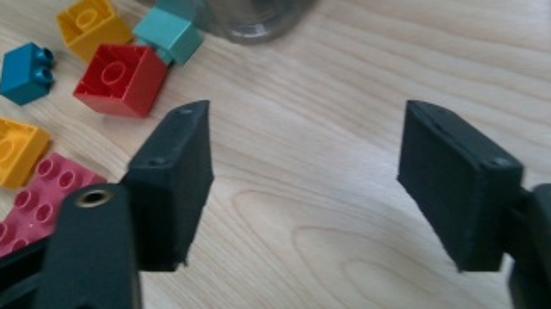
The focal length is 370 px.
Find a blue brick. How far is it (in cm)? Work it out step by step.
Location: (26, 82)
Opposite edges: (22, 104), (31, 42)
Size in the image = √((31 − 22)² + (104 − 42)²) = 63 px
True size ≈ 3.7 cm
Depth = focal length × true size / size in the image = 370 × 3.7 / 63 = 21.7 cm
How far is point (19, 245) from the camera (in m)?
0.158
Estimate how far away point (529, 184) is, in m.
0.129
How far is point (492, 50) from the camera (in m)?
0.158
